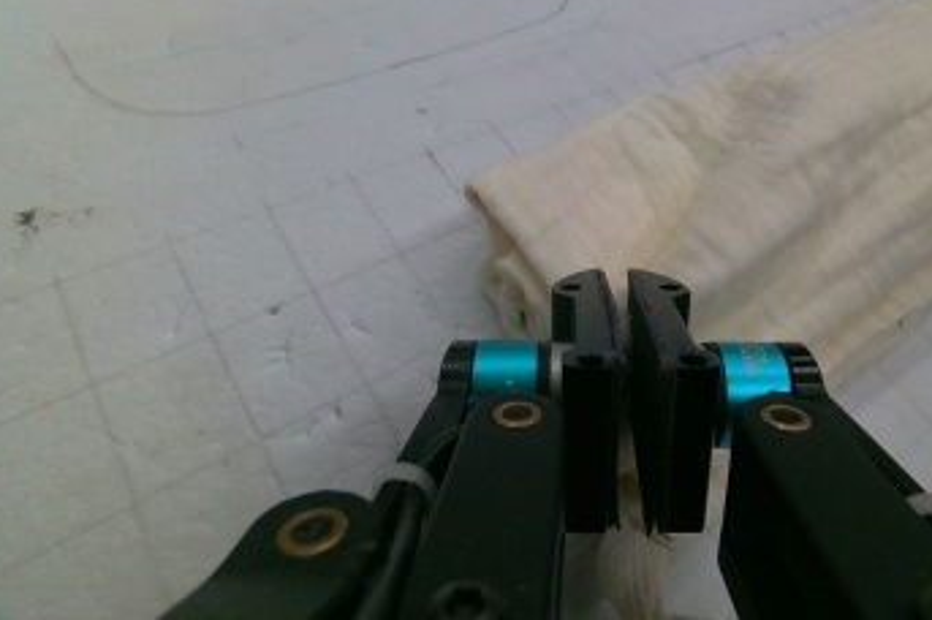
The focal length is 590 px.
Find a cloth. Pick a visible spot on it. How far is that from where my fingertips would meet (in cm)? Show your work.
Where the fingertips would meet: pixel (607, 332), depth ~ 11.4 cm
Cloth: pixel (813, 183), depth ~ 11.9 cm
Forward = object depth - fingertip depth = 11.9 - 11.4 = 0.5 cm
Right of the fingertips ~ 4.2 cm
Down from the fingertips ~ -3.0 cm
Total distance = sqrt(forward**2 + right**2 + down**2) = sqrt(0.5**2 + 4.2**2 + (-3.0)**2) = 5.2 cm
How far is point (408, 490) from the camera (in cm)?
6.2
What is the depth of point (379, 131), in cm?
14.6
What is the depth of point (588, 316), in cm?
8.6
